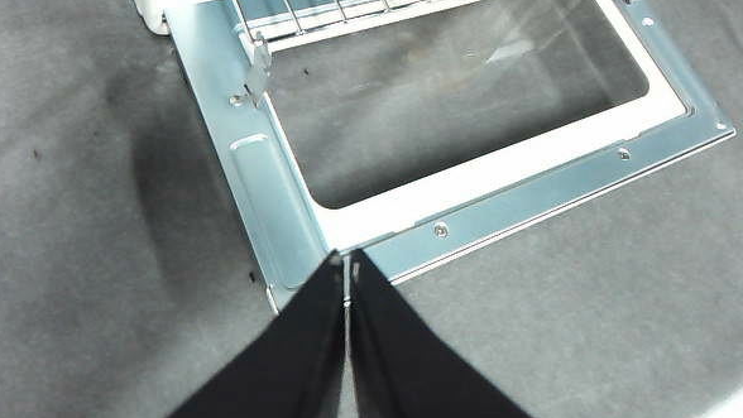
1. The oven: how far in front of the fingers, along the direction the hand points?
223 mm
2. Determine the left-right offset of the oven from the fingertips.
36 mm right
